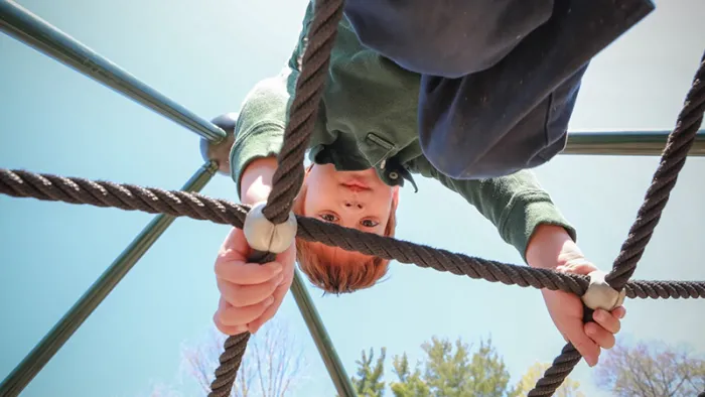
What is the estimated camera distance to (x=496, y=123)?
417mm

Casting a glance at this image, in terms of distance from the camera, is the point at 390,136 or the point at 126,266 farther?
the point at 126,266

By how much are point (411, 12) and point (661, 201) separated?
336 millimetres

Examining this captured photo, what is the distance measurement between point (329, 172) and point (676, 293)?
0.53 meters

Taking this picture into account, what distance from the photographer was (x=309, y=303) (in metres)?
1.15

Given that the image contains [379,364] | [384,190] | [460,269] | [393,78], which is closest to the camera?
[460,269]

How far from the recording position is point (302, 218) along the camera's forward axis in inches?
19.1

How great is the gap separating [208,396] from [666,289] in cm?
56

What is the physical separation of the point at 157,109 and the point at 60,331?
48cm

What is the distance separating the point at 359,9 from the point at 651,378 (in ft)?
7.34

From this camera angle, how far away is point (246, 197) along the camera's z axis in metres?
0.60

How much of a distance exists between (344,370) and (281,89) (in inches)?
26.9

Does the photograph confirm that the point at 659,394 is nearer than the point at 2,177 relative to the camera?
No

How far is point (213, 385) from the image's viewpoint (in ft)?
1.61

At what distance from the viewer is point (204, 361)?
1.88 meters

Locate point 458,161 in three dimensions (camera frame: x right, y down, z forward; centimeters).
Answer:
(9, -3, 46)

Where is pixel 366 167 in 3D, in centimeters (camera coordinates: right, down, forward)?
(2, -5, 87)

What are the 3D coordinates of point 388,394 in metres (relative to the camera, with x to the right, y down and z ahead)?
(0.18, 0.96, 2.59)

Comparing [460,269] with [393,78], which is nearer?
[460,269]

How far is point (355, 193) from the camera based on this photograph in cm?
88

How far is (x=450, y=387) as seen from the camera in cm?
272

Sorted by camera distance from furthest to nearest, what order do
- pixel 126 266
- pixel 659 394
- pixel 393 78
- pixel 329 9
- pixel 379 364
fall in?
pixel 379 364 > pixel 659 394 > pixel 126 266 > pixel 393 78 > pixel 329 9

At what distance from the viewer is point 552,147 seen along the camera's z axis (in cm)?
49
